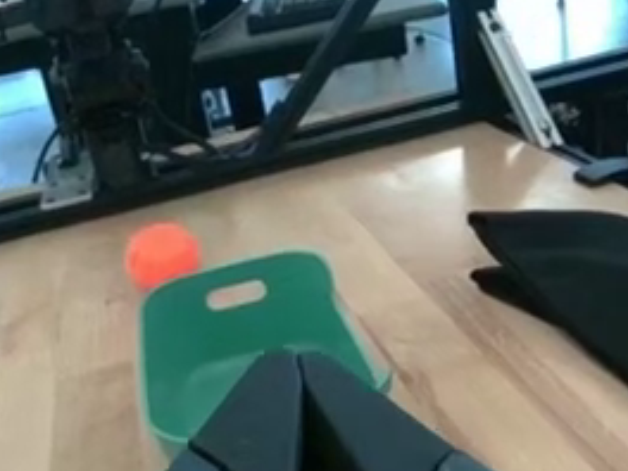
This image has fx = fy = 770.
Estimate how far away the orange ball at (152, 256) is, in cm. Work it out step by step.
Real size ≈ 5.2 cm
Endpoints: (127, 266), (196, 240)
Size in pixels = sqrt((196 - 127)^2 + (266 - 240)^2) = 74 px
Depth = focal length * real size / size in pixels = 770 * 5.2 / 74 = 54.1 cm
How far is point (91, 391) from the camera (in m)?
0.447
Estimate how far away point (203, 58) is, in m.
1.068
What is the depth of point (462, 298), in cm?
45.6
